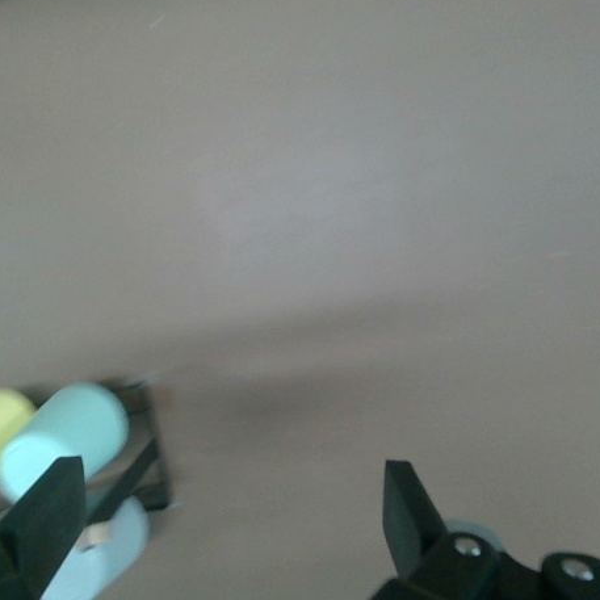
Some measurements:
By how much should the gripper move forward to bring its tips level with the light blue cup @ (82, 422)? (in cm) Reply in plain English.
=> The approach depth from the fingertips to the light blue cup @ (82, 422) is about 23.5 centimeters.
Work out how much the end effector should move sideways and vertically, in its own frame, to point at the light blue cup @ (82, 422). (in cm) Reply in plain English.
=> To line the gripper up with the light blue cup @ (82, 422) in its own frame, it should move 14.0 centimeters to the left and 7.6 centimeters down.
